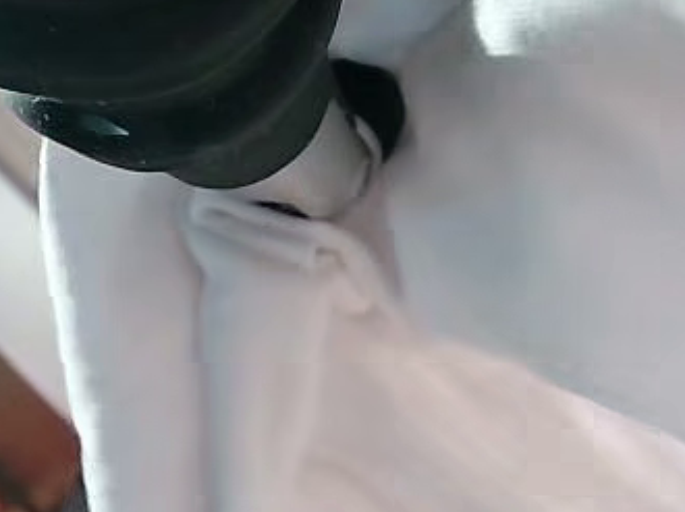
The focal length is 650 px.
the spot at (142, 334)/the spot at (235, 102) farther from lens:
The spot at (142, 334)
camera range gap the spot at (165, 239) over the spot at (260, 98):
0.025 m
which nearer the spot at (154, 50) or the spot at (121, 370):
The spot at (154, 50)
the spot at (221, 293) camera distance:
0.092 m
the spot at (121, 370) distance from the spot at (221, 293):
0.017 m
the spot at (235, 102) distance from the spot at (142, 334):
0.040 m
